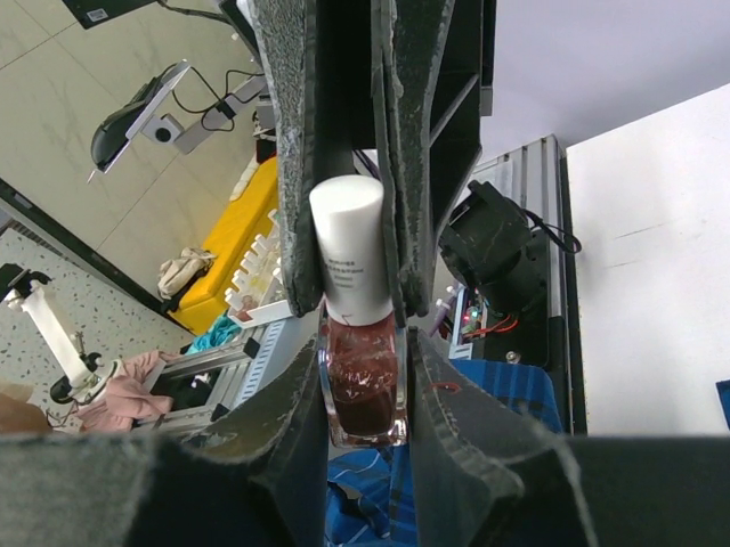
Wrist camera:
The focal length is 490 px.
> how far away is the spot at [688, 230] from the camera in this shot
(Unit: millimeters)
It's roughly 466 mm from the lens.
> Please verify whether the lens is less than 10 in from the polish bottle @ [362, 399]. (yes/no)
Yes.
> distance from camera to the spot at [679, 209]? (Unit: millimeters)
Its depth is about 490 mm.
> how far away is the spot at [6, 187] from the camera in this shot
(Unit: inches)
Roughly 82.7 in.
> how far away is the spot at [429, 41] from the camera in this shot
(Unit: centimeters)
About 10.4 cm.
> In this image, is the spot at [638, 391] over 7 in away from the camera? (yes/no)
Yes.
